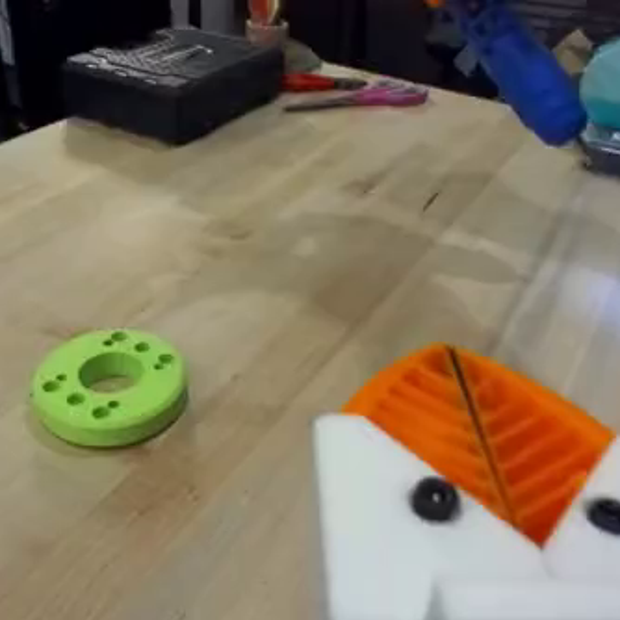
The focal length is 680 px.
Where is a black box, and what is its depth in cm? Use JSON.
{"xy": [167, 90], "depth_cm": 70.0}
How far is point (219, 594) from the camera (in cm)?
31.6
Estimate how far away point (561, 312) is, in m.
0.520
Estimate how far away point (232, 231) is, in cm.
59.2
